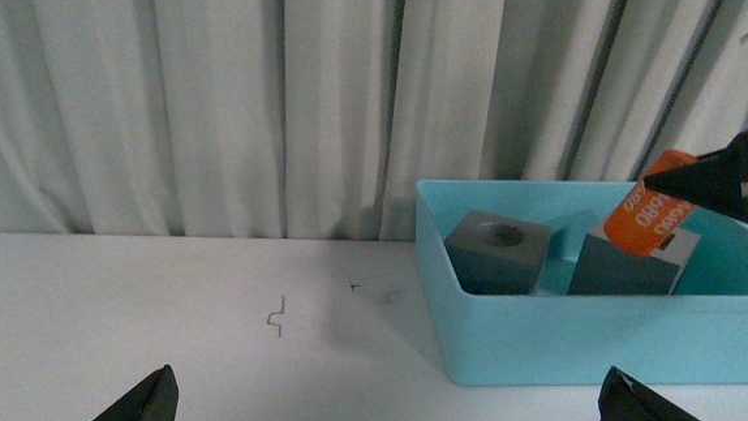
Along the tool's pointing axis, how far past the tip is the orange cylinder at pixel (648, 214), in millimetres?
~273mm.
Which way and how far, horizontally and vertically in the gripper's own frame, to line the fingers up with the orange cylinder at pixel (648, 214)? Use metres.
0.228m right and 0.091m down.
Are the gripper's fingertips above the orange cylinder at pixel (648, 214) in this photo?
No.
